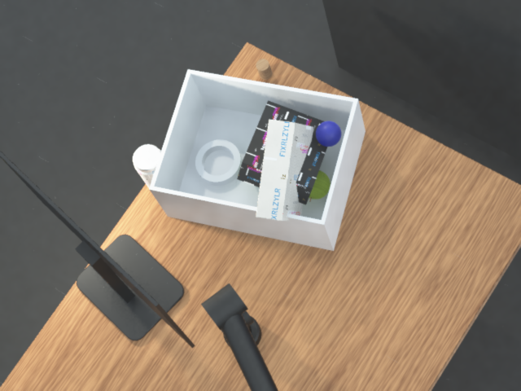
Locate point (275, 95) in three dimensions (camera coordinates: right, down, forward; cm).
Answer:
(3.4, -22.6, 273.5)

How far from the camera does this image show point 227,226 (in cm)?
276.0

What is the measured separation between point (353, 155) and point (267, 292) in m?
0.364

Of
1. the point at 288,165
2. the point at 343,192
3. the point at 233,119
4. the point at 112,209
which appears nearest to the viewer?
the point at 288,165

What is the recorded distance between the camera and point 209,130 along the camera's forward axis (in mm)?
2874

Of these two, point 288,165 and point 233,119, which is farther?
point 233,119

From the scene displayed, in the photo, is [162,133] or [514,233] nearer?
[514,233]

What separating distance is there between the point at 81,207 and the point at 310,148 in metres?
1.119

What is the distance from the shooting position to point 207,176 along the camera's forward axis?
280.4cm

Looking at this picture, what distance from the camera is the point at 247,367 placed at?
2.298m

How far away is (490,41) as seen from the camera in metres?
2.872

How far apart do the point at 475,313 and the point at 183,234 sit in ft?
2.255

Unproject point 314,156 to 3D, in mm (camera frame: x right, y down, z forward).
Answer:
(119, -85, 2658)

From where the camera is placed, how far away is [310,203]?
2.760m

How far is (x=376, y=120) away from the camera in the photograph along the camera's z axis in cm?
281.1

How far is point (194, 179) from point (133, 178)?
780 millimetres

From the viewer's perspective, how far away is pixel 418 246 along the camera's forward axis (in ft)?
8.795
